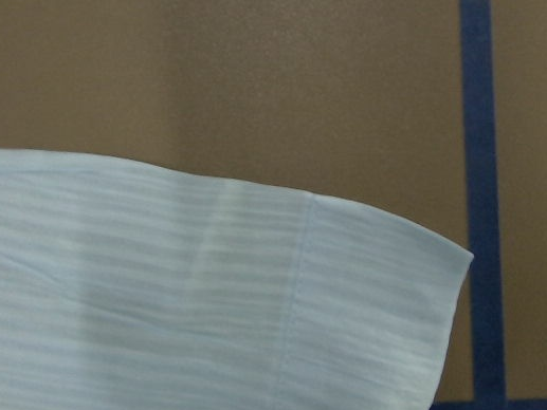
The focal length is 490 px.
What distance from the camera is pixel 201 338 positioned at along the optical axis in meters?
0.15

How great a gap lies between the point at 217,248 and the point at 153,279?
0.85 inches

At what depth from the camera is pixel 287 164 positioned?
0.504 ft

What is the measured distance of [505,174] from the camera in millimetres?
151

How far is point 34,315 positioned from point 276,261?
0.07 metres

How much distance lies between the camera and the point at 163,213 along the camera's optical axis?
15.4 centimetres

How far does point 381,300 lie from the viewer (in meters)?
0.15

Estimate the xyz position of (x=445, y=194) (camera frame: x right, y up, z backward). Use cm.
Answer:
(5.4, 0.3, -15.2)

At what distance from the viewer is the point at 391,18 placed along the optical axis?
0.15 metres

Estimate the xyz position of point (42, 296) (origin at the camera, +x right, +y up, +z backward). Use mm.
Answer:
(-70, -28, -153)

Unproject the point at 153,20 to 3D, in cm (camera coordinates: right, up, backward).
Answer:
(-3.8, 5.9, -15.7)

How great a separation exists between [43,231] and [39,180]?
1.6 centimetres

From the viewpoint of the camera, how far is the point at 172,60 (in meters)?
0.16

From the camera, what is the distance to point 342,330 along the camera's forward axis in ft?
0.49

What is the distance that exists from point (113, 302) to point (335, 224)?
0.07 m

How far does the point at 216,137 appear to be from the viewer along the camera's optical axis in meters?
0.15

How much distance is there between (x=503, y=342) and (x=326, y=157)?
0.260 ft

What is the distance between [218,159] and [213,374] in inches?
2.59
